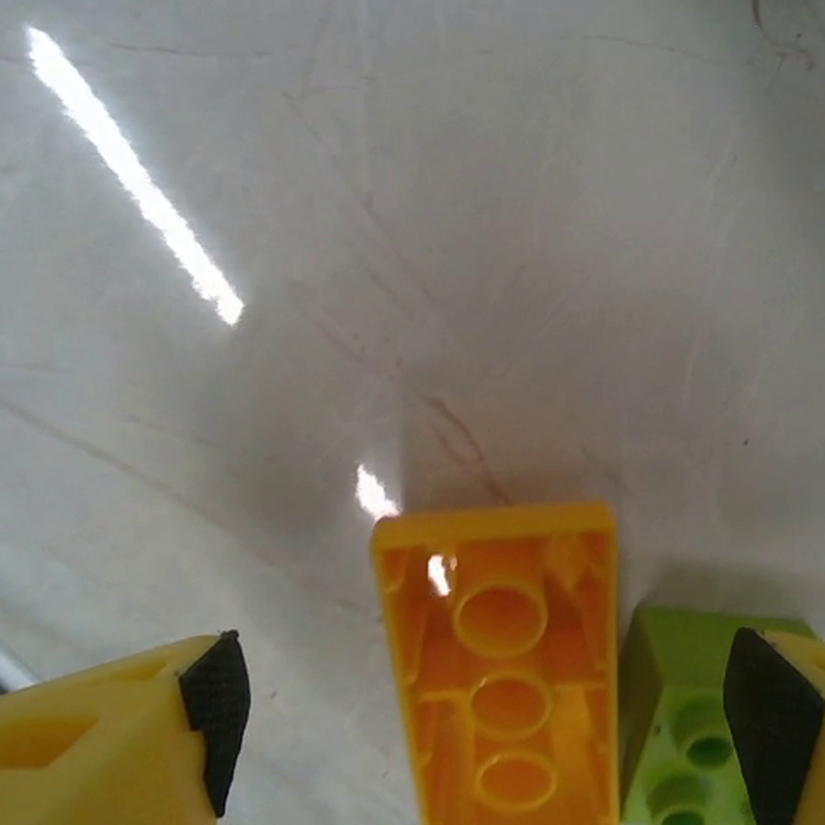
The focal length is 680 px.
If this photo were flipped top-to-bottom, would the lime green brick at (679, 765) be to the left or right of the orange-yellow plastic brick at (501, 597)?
right
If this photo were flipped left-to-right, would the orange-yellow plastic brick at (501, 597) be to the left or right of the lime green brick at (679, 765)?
right
